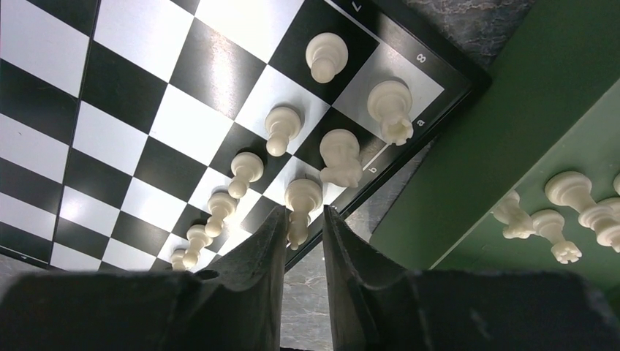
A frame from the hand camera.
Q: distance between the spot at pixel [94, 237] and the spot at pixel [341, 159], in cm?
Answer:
17.7 centimeters
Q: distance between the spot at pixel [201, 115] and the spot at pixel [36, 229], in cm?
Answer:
15.6 centimeters
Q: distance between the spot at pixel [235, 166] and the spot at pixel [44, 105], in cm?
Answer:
9.3 centimeters
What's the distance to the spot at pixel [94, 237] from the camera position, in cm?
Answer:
20.5 centimeters
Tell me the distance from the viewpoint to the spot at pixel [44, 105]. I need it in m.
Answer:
0.146 meters
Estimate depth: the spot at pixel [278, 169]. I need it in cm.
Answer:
15.8 centimeters
